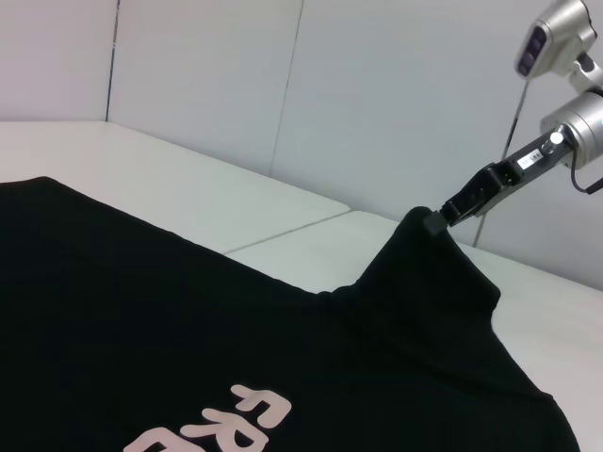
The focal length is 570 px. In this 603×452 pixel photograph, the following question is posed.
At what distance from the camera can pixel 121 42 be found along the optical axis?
3.305 feet

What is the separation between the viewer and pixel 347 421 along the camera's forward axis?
14.75 inches

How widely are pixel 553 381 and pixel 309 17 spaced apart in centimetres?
60.5

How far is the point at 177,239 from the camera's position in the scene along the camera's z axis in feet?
1.980

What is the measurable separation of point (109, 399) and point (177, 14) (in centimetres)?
75.4

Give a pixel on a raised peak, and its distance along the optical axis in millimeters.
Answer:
(424, 273), 521 millimeters

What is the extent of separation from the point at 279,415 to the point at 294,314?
137 mm

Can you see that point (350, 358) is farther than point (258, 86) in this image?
No

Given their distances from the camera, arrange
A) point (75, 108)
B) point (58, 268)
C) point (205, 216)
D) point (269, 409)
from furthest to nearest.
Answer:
point (75, 108) > point (205, 216) > point (58, 268) > point (269, 409)

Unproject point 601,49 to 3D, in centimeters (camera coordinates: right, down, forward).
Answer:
(37.3, -21.9, 70.4)

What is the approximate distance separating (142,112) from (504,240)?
0.643 m

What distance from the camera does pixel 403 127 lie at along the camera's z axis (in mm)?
830

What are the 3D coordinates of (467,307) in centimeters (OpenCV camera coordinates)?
(15.8, 7.2, 52.7)

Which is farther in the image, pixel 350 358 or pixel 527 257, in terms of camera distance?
pixel 527 257

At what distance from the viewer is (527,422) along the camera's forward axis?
414 mm

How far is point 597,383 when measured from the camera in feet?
1.655

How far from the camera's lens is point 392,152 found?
84.6 centimetres

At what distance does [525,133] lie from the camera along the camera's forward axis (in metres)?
0.762
